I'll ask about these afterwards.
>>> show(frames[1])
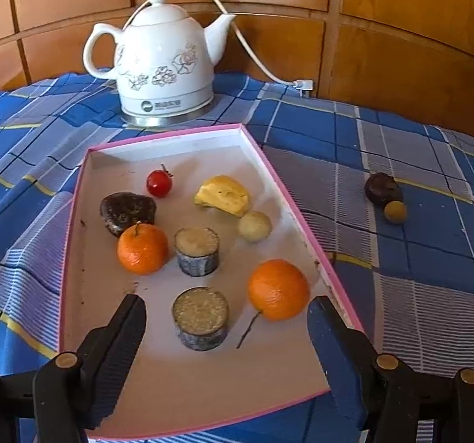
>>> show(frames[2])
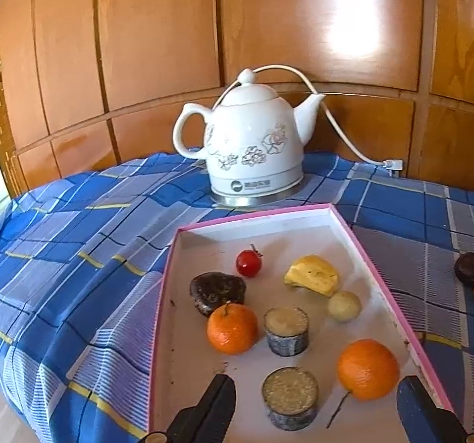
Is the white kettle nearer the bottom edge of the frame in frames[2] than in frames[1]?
yes
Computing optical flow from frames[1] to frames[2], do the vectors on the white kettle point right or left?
right
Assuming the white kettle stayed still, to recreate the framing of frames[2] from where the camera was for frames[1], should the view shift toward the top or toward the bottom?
toward the top
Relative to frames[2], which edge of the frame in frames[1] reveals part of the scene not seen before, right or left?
right
